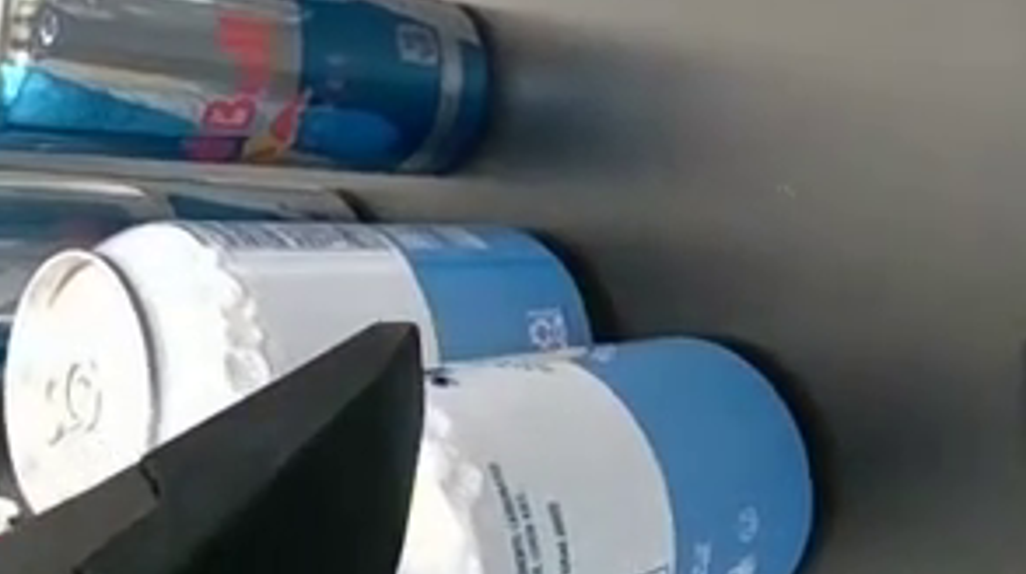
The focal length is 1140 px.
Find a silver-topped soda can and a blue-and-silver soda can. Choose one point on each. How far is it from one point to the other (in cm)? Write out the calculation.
Silver-topped soda can: pixel (166, 316), depth ≈ 21.1 cm
Blue-and-silver soda can: pixel (110, 40), depth ≈ 23.5 cm
Difference across the image ≈ 5.8 cm
Depth difference = 23.5 − 21.1 = 2.4 cm
Total distance = √(difference across the image² + depth difference²) = √(5.8² + 2.4²) = 6.3 cm
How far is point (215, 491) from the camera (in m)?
0.07
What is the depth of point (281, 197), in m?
0.34
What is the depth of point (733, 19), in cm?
27.2
